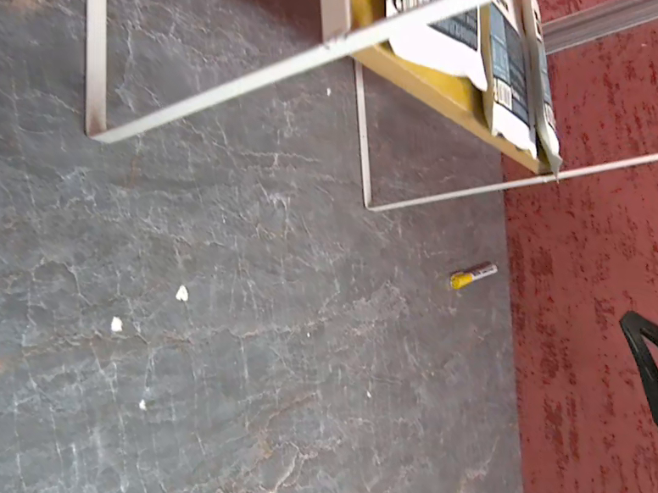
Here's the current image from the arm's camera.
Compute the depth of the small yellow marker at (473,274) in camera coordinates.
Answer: I'd say 27.7 in.
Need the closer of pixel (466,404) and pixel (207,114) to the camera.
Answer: Closer: pixel (207,114)
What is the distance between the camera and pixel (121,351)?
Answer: 11.7 in.
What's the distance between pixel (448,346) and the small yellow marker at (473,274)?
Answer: Best guess: 4.0 in.
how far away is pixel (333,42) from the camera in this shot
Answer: Close to 8.3 in.
